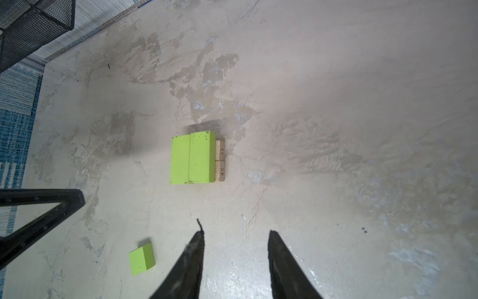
**Question:** How wide must the gripper open to fit around the small lime-green cube at (142, 262)? A rough figure will do.
**Answer:** 4 cm.

**Question:** From the camera, how far is the small lime-green cube at (142, 262)? A rough figure will do.
**Answer:** 24 cm.

**Question:** Judging by the image, how wide do you think the green block at (201, 143) is? A rough figure will do.
**Answer:** 3 cm.

**Question:** What distance separates the green block at (201, 143) from the camera? A rough figure will do.
**Answer:** 21 cm.

**Question:** Let me know the length of the green block at (201, 143). A rough figure will do.
**Answer:** 6 cm.

